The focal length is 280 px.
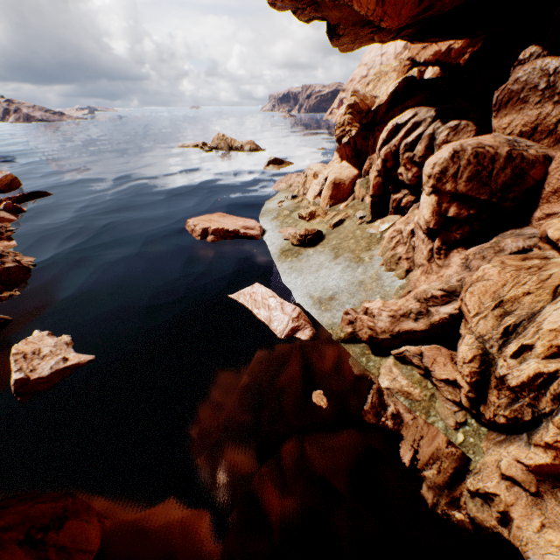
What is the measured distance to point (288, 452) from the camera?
6.55m

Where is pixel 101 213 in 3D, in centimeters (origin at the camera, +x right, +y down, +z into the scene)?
(-1340, -504, 2108)

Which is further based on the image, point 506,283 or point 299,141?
point 299,141

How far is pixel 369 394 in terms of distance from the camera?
7863 millimetres

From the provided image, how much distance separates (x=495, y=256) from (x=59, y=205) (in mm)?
28772

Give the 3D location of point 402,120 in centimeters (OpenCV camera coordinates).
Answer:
(486, -636, 1116)

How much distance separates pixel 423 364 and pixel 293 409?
3.69 metres

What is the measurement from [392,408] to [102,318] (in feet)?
34.5

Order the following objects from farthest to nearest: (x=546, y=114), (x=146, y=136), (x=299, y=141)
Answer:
(x=146, y=136) → (x=299, y=141) → (x=546, y=114)

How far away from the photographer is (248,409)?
7480 mm

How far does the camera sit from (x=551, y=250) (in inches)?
231

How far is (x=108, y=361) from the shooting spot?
893 cm

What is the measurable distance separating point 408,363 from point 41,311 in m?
13.6

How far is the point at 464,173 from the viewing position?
6.85 m

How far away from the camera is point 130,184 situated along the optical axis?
2847cm

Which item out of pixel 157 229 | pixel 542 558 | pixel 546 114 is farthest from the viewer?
pixel 157 229

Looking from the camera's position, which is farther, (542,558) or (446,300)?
(446,300)

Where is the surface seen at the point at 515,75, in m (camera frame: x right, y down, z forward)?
(5.88, -5.09, 6.98)

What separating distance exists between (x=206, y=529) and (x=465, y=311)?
6.98 metres

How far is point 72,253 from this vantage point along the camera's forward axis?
15.5 meters

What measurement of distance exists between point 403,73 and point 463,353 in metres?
54.6

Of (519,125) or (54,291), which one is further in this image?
(54,291)

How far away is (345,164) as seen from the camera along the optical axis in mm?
16812
